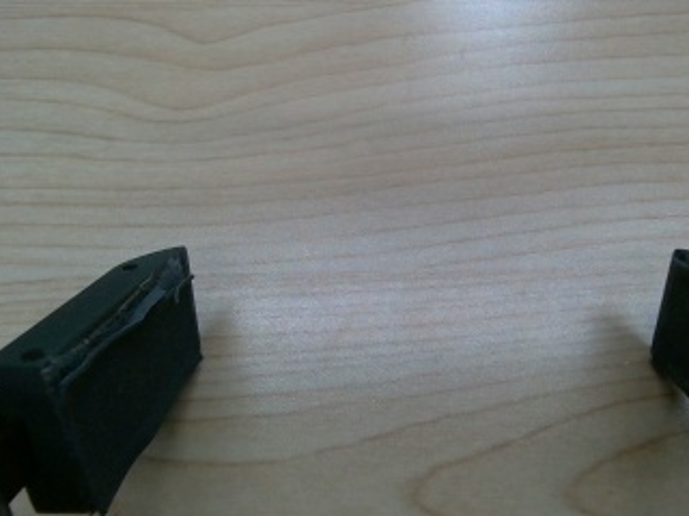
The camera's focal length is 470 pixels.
between the spot at pixel (606, 263) and the spot at pixel (328, 112) which is further from camera

The spot at pixel (328, 112).

Is the spot at pixel (128, 52) set back farther from the camera than the spot at pixel (63, 237)?

Yep.

Determine whether the spot at pixel (153, 235) is located at a distance greater than 27 centimetres from the camera.

Nope.

Let me know the depth of the spot at pixel (532, 102). [centimetres]

14.5 centimetres.

For the log: distance between the spot at pixel (153, 235) and the spot at pixel (63, 237) in centimetres?

2.7 centimetres.

What's the depth of the spot at pixel (242, 474) in this frame in centimetres?

11.7 centimetres.

